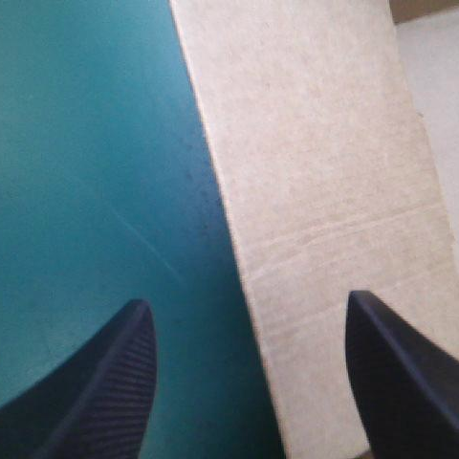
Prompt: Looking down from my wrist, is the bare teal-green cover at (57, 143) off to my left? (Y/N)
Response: Y

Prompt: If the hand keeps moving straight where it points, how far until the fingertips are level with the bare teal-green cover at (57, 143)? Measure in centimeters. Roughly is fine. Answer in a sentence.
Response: Counting only the direction the gripper points, the bare teal-green cover at (57, 143) is ahead of the jaw tips by 17 centimetres.

